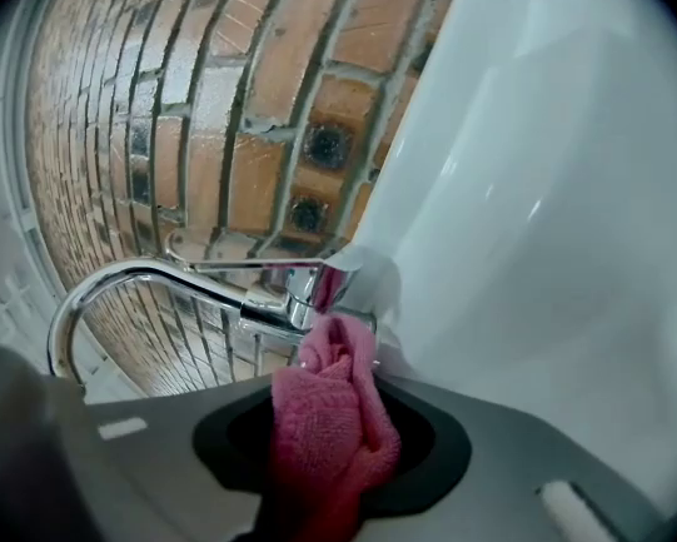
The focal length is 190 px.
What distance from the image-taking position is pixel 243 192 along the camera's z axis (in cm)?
16.9

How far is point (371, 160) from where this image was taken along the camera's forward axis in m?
0.145

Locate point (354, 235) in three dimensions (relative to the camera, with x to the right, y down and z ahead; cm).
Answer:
(1.5, -3.3, 17.5)

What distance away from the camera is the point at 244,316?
0.435 ft

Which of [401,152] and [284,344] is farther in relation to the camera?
[284,344]

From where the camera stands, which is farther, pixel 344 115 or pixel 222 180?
pixel 222 180

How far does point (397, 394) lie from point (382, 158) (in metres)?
0.164

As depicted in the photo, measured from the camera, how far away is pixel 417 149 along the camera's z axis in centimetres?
11.3

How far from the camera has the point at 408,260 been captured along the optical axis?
129mm

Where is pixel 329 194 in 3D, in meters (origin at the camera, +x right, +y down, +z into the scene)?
(-0.008, -0.069, 0.163)

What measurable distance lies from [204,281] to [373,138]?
185 mm

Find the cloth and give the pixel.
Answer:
(324, 419)

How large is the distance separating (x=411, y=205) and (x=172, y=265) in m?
0.208

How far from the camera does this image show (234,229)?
0.623 feet

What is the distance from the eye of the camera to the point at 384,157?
142 millimetres

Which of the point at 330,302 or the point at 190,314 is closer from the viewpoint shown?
the point at 330,302

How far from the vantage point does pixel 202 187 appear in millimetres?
168

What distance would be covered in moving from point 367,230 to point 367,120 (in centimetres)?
9.1
